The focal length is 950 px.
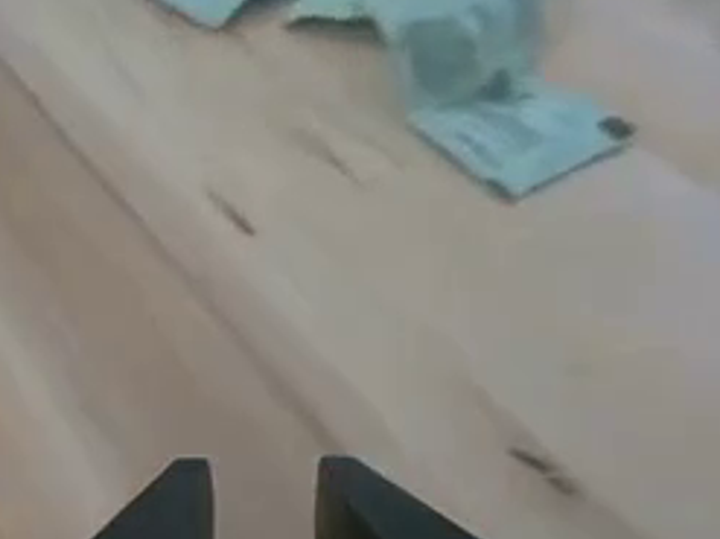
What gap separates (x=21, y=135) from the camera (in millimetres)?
206

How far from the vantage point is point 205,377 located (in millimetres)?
160

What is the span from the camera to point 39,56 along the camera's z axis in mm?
229

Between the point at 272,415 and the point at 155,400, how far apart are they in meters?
0.020

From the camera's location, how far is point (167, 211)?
0.623ft

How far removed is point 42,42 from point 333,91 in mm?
77

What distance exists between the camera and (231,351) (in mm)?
164

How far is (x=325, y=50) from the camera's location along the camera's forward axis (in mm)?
233

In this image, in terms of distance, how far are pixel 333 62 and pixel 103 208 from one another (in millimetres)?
71

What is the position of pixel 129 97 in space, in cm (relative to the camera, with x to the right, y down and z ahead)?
(-5.4, -4.0, 21.8)

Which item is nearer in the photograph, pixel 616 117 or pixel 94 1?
pixel 616 117

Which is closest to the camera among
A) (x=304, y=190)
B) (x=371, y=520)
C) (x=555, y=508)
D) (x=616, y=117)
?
(x=371, y=520)

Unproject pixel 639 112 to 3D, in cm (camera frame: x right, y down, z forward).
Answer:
(5.8, -3.3, 22.0)

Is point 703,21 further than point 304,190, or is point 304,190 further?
point 703,21

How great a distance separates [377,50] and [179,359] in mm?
104

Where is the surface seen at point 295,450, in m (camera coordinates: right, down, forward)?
(-0.011, 0.029, 0.150)

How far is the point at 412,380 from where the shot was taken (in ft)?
0.533

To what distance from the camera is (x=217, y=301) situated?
0.566ft

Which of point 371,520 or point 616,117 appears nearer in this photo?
point 371,520

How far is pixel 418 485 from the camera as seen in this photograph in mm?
148

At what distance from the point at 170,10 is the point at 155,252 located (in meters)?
0.091

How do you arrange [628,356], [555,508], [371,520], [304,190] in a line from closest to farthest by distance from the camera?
[371,520], [555,508], [628,356], [304,190]

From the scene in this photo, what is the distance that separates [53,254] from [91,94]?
0.054 metres
